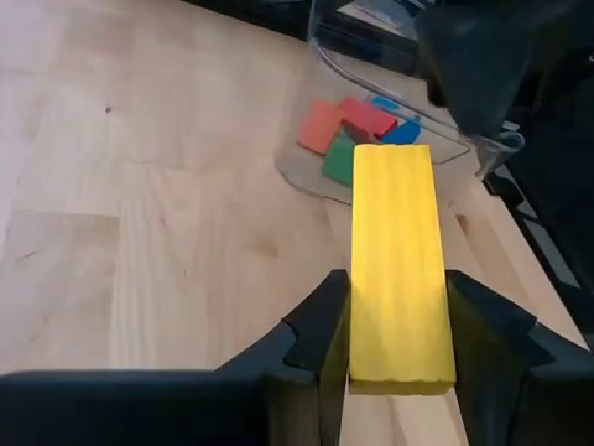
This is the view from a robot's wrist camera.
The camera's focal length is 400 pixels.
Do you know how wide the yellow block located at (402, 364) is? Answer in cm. Approximately 2.3 cm
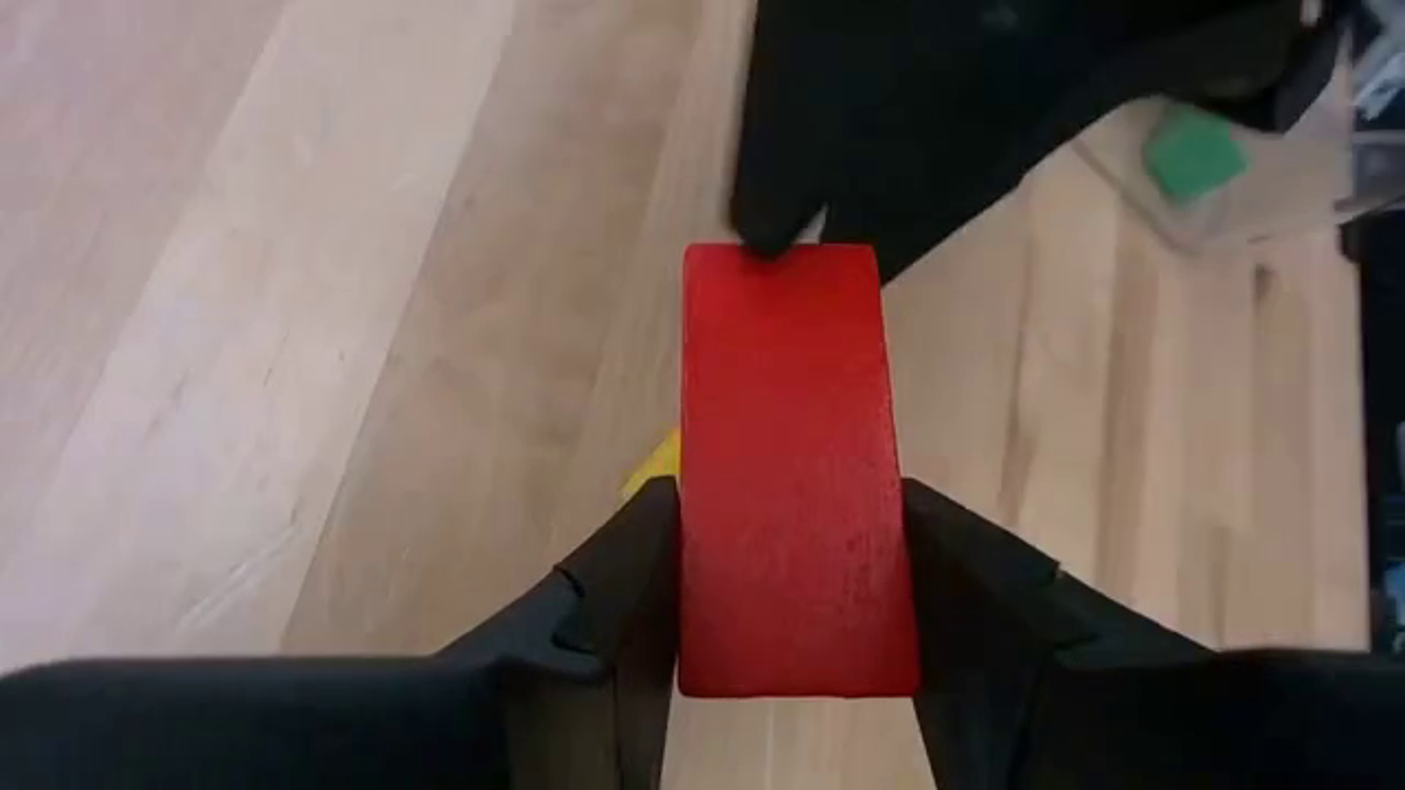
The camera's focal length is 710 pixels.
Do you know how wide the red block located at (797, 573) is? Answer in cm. Approximately 2.7 cm
